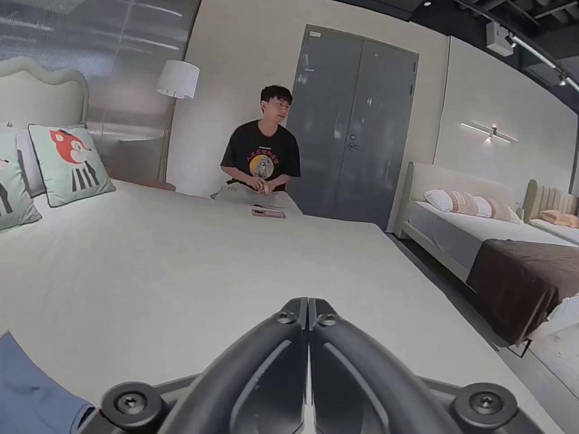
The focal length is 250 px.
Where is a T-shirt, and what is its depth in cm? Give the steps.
Pixel: (263, 157)
Edge pixels: (229, 139), (299, 161)
Size in the image = √((299 − 229)² + (161 − 139)²) = 73 px
Actual size ≈ 49.0 cm
Distance from the camera = focal length × actual size / size in the image = 250 × 49.0 / 73 = 167.8 cm
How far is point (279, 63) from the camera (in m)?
2.636
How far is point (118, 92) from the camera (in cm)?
155.6
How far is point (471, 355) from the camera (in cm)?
41.7
